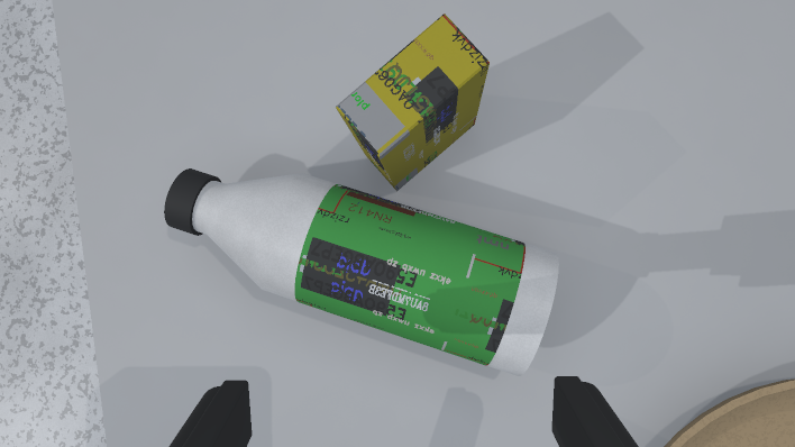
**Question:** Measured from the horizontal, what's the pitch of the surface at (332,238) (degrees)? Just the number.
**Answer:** 8

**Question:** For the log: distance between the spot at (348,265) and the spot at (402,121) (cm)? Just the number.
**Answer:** 7

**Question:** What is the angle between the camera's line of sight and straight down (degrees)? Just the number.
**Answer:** 7

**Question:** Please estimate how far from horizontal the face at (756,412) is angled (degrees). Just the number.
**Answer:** 24

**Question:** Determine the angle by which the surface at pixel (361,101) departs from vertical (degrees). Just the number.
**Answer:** 90

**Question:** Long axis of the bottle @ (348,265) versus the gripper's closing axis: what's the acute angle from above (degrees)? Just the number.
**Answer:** 19

